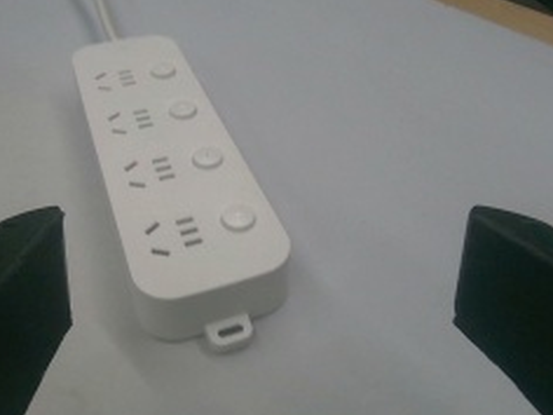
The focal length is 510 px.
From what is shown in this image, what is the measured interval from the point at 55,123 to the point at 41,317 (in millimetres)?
252

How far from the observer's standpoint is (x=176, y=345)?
8.21 inches

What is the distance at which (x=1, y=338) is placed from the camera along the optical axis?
0.220ft

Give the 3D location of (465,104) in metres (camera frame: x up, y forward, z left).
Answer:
(0.068, 0.353, -0.122)

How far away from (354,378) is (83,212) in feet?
0.50

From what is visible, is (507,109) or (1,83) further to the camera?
(507,109)

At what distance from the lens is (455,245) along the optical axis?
0.27 meters

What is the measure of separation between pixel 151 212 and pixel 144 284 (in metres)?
0.04

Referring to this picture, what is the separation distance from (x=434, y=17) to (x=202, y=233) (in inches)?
12.78

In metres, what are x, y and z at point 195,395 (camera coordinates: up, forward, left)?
(-0.073, 0.196, 0.032)

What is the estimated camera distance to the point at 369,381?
0.21 meters

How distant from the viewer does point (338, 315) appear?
0.23 meters

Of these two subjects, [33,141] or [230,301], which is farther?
[33,141]

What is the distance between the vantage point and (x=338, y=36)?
15.91 inches

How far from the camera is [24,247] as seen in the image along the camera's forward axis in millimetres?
77

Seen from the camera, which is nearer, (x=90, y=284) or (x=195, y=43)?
(x=90, y=284)

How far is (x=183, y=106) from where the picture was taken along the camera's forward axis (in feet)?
0.89

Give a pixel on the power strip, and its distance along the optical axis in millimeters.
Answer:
[181, 172], 237 millimeters
